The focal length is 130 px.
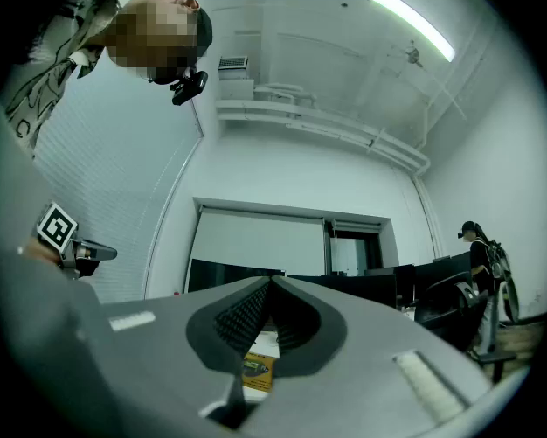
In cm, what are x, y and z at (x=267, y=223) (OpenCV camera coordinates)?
(-5.4, 4.2, 125.6)

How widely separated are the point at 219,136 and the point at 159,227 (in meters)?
1.351

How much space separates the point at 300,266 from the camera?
1.138m

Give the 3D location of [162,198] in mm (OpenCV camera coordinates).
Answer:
(-787, -138, 770)

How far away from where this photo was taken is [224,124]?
1.497 metres

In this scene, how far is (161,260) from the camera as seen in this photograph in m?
0.748

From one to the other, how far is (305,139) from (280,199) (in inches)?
42.50

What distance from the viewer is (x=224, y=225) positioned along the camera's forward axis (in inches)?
47.27

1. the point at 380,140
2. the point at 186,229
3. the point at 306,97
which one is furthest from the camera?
the point at 380,140

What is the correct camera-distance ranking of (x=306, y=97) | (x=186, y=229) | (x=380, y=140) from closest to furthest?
(x=186, y=229)
(x=306, y=97)
(x=380, y=140)

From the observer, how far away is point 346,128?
1342 millimetres

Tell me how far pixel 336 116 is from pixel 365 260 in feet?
5.953

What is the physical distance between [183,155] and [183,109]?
0.376 m

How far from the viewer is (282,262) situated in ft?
3.726

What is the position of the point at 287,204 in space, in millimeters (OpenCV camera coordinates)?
(123, -134, 1182)

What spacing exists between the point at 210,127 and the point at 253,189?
34.65 inches

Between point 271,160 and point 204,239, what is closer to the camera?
point 204,239

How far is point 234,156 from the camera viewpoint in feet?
4.496

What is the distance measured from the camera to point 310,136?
1665 millimetres

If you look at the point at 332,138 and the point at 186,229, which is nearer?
the point at 186,229

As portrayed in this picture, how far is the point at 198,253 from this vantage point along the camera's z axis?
1.082 metres

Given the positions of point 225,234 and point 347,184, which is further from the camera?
point 347,184

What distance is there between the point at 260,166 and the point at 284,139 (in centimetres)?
61.2
